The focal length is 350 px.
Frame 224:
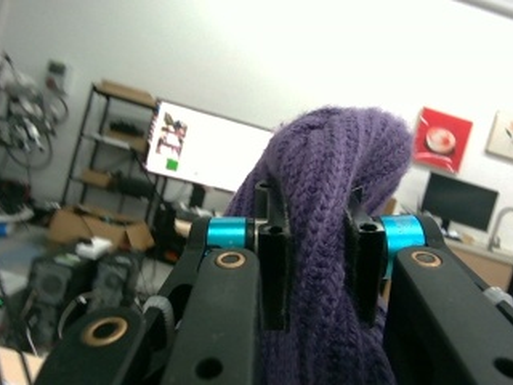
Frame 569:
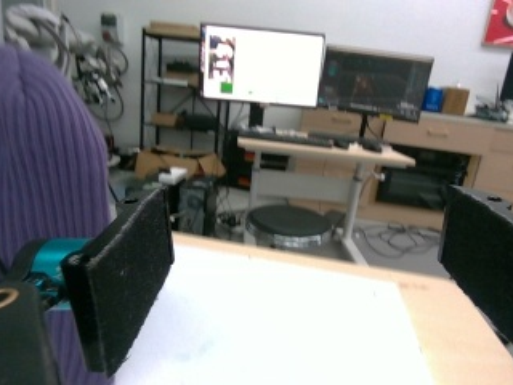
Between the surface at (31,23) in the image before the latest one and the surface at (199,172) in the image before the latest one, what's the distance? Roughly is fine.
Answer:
Roughly 2.6 metres.
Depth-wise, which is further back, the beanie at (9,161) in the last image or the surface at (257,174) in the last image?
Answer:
The surface at (257,174) in the last image.
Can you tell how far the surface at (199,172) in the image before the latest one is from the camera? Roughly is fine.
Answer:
Roughly 1.8 metres.
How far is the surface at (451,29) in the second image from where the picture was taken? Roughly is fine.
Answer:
Roughly 2.8 metres.
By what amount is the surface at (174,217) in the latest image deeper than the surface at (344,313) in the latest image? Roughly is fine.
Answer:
Roughly 1.5 metres.
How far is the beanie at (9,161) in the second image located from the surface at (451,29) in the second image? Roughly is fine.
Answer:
Roughly 3.3 metres.
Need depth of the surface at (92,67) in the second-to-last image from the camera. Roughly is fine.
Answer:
Roughly 3.1 metres.
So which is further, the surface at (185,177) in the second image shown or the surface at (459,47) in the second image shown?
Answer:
The surface at (459,47) in the second image shown.
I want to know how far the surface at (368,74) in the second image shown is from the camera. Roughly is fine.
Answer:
Roughly 1.8 metres.
